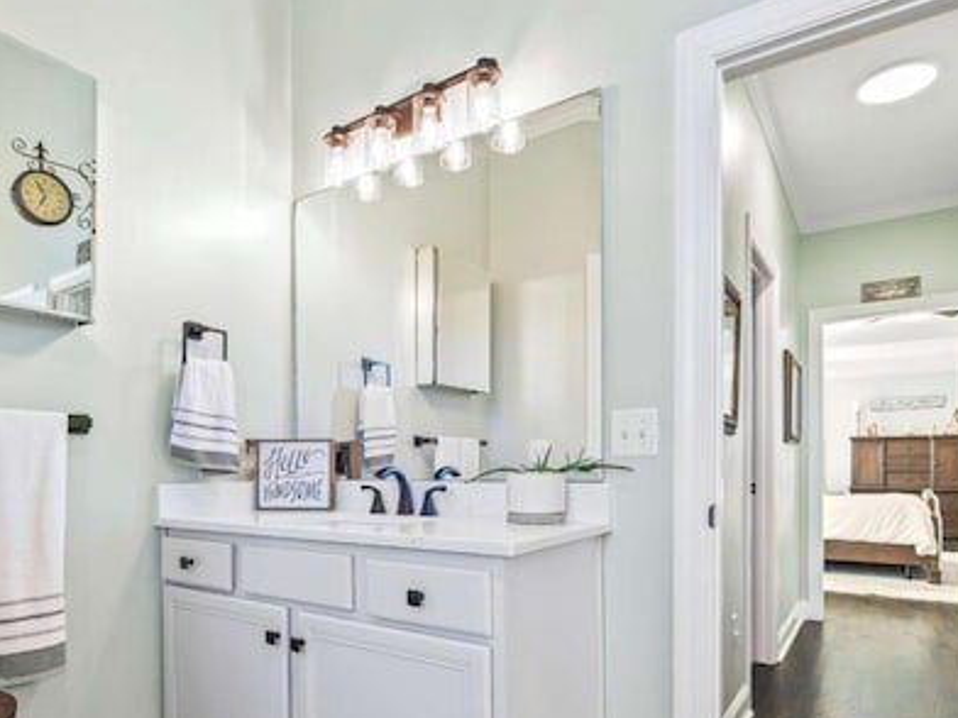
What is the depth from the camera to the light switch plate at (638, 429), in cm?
167.6
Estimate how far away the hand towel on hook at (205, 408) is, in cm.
197.7
